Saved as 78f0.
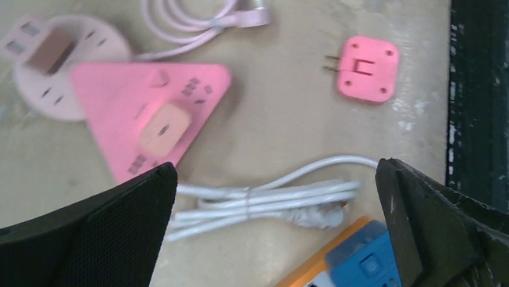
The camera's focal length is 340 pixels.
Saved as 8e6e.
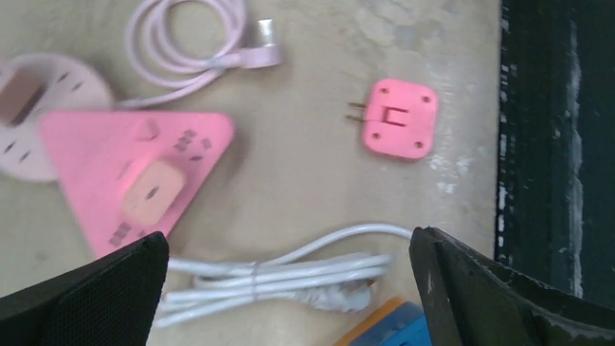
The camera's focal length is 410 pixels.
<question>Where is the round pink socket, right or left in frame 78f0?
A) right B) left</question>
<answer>B) left</answer>
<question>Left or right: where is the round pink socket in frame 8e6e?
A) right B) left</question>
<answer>B) left</answer>
